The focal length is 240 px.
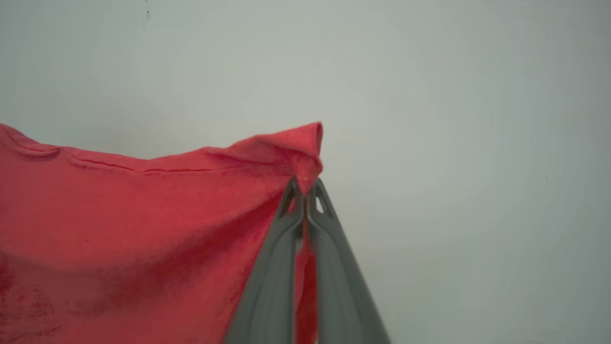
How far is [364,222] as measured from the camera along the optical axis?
33.4 centimetres

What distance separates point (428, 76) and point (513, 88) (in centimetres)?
12.0

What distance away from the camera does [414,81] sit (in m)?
0.35

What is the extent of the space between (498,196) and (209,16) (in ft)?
1.73

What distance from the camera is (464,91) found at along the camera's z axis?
1.110 feet

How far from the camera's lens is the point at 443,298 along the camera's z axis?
32.9cm

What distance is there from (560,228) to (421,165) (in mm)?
192

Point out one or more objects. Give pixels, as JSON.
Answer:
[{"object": "jersey shirt", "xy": [119, 215]}]

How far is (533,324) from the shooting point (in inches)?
12.13

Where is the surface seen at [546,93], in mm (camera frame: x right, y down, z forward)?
(347, -107, 312)

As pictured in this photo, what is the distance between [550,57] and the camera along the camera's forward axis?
1.016ft

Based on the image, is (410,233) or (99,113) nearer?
(410,233)

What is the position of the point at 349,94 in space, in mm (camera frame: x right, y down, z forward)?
(70, -114, 355)

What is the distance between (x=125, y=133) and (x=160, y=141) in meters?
0.07

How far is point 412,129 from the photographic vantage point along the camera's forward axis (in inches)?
12.28

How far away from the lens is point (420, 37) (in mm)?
356

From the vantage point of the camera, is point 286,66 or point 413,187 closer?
point 413,187
